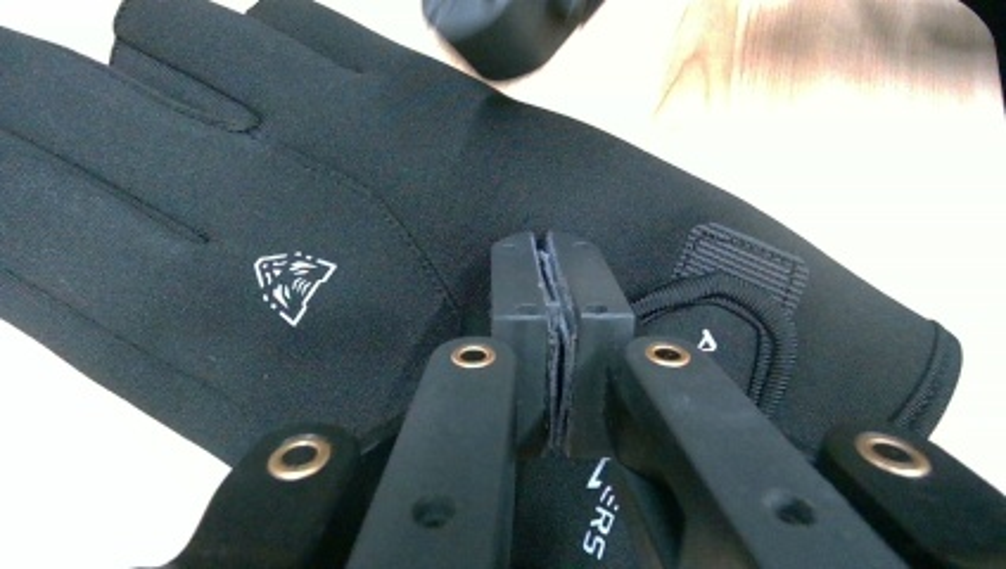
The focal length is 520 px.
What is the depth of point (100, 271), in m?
0.140
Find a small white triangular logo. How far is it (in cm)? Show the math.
Location: (290, 276)
Edges: (269, 304), (303, 255)
Apparent size = √((303 − 269)² + (304 − 255)²) = 60 px
True size ≈ 1.7 cm
Distance = focal length × true size ÷ apparent size = 520 × 1.7 ÷ 60 = 14.7 cm
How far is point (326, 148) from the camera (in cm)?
16.7
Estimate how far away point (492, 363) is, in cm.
7.6
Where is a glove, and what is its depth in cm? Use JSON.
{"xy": [304, 143], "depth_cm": 16.8}
